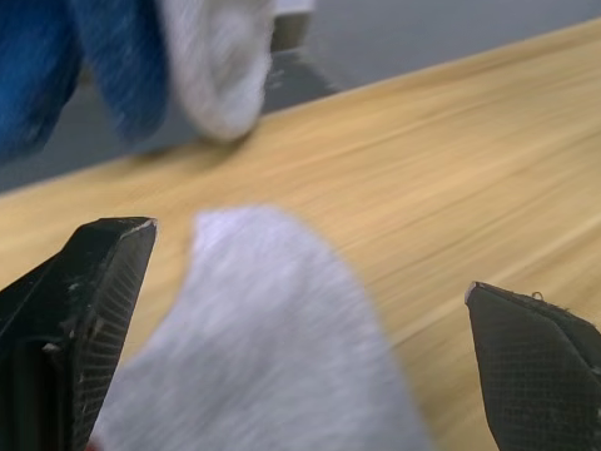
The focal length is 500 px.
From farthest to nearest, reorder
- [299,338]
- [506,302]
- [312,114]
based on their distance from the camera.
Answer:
1. [312,114]
2. [299,338]
3. [506,302]

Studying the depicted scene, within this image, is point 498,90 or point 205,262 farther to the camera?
point 498,90

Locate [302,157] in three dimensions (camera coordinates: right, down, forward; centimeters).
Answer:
(0.1, -3.0, 21.7)

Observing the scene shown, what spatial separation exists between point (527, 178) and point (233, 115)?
0.129 metres

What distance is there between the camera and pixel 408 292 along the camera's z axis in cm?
18.3

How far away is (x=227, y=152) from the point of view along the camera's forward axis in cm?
21.4

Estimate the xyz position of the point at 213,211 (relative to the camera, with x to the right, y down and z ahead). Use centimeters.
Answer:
(-3.4, -0.6, 19.4)

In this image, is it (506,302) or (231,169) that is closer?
(506,302)

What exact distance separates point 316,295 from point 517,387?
0.322 ft

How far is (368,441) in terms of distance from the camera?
150 mm

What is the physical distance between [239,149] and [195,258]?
0.195ft

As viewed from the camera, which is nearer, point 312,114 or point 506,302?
point 506,302

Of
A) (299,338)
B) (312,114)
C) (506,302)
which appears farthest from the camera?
(312,114)

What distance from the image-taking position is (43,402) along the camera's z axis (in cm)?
6.2

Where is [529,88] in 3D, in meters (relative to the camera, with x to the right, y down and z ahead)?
(0.115, -0.069, 0.254)

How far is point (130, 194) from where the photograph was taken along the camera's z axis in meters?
0.192

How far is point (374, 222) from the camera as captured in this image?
0.200 meters

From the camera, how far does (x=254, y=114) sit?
21.5 centimetres

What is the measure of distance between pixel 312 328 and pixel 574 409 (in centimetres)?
10.5

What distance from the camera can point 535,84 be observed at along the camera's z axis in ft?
0.843

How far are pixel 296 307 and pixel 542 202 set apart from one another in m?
0.116

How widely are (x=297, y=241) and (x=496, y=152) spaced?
103mm

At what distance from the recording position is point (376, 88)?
0.245 meters
